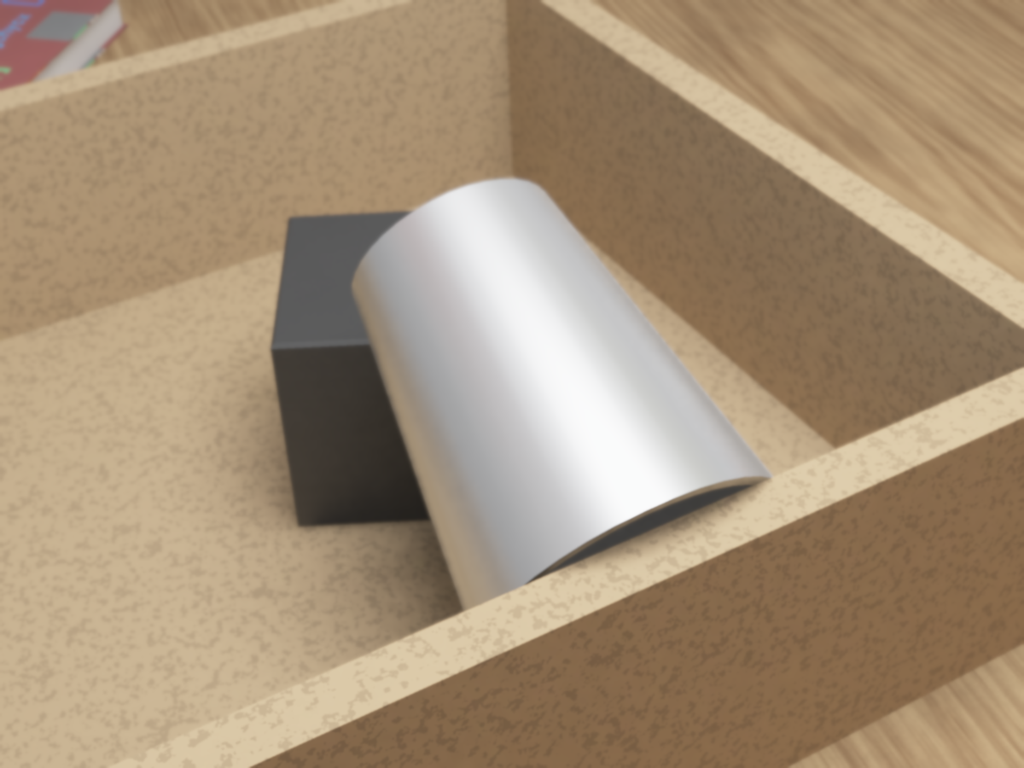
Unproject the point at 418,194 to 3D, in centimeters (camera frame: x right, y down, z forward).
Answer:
(-3.1, -6.3, 53.2)

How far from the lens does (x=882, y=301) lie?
388mm

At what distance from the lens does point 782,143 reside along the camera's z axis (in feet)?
1.358

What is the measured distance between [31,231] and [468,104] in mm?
145

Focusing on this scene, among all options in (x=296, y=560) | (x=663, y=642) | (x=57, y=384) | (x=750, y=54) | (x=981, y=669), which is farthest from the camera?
(x=750, y=54)

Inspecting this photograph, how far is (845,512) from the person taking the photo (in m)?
0.308

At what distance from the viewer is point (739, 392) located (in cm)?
44.9

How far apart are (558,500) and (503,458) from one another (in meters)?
0.015

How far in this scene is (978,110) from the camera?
579 mm

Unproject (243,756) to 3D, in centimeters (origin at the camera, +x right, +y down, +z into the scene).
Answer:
(-4.4, 6.1, 26.1)

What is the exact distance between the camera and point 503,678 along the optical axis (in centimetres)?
28.1

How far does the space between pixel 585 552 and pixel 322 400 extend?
77mm

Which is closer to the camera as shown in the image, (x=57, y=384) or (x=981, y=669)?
(x=981, y=669)

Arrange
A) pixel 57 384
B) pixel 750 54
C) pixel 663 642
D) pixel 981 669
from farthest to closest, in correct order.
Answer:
pixel 750 54, pixel 57 384, pixel 981 669, pixel 663 642

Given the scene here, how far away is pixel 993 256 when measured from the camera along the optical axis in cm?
50.4

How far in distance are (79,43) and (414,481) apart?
0.310 meters

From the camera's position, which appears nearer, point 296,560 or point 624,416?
point 624,416

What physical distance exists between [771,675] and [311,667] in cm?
11.0

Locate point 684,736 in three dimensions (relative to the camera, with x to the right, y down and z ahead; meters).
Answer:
(0.035, 0.071, 0.321)

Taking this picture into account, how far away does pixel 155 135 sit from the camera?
0.471m

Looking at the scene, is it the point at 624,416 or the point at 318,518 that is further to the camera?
the point at 318,518

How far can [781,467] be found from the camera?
0.423 meters

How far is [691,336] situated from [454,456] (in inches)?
6.88
